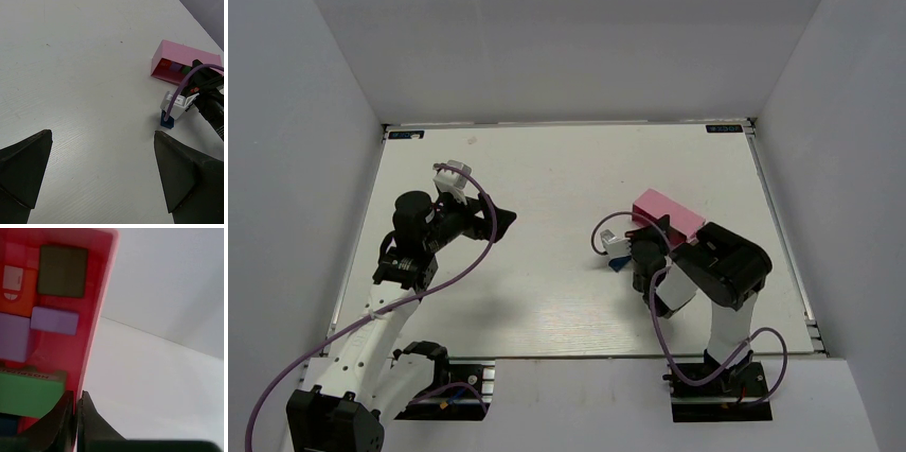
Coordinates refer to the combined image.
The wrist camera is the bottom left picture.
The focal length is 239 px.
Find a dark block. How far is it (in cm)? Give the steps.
Location: (63, 270)
Endpoints: (60, 296), (64, 245)
Size in pixels = √((64 - 60)² + (296 - 245)²) = 51 px
Real size ≈ 2.9 cm
Distance from the camera = focal length × real size / size in pixels = 239 × 2.9 / 51 = 13.6 cm
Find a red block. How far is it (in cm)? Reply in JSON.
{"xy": [12, 280], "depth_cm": 14.5}
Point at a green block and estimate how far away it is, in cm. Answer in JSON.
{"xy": [21, 391], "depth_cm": 16.2}
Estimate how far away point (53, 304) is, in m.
0.161
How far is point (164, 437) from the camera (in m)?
0.546
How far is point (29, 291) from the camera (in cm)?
14.7
